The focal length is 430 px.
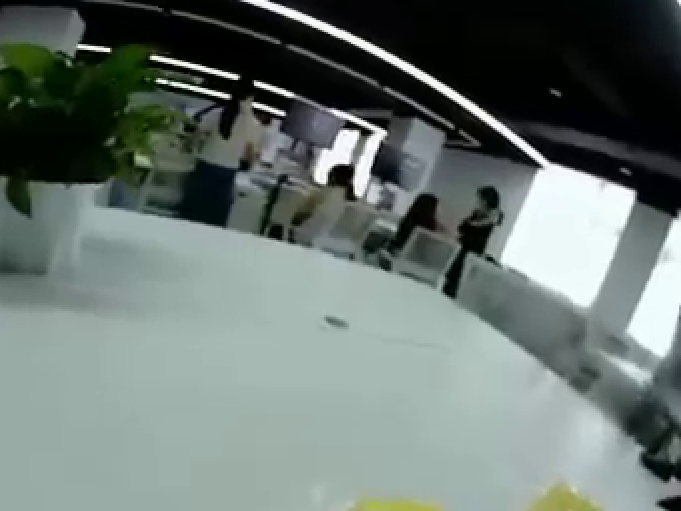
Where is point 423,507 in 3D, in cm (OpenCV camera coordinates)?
(5.9, 16.5, 24.4)

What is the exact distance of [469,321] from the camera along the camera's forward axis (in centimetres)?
110.2

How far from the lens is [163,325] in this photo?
445 millimetres

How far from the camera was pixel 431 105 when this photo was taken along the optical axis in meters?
5.452

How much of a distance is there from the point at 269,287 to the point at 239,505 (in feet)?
1.616

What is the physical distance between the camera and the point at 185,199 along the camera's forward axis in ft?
9.263

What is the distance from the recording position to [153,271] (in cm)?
59.5

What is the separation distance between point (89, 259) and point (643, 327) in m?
4.706

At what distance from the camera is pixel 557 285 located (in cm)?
456.9

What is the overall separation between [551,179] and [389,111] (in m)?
2.602

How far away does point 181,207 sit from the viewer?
2.854 meters

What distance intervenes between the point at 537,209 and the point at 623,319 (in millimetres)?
1815

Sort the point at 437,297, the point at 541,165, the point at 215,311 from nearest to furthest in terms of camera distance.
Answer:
the point at 215,311, the point at 437,297, the point at 541,165

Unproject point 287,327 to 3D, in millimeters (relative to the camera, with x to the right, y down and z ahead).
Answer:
(-73, 99, 575)

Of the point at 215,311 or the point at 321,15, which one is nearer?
the point at 215,311

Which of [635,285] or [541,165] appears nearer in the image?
[635,285]

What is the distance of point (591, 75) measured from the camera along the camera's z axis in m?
2.961
